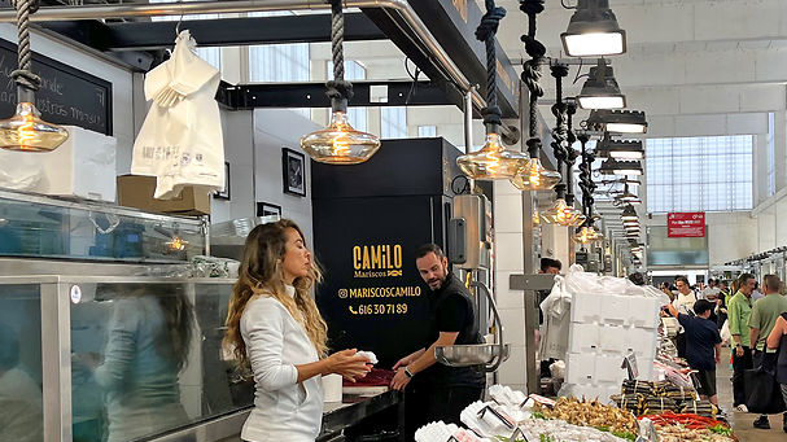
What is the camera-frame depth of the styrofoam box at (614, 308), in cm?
810.9
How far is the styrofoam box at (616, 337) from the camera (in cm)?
812.5
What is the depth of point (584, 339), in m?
8.102
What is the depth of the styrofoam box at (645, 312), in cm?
810.2
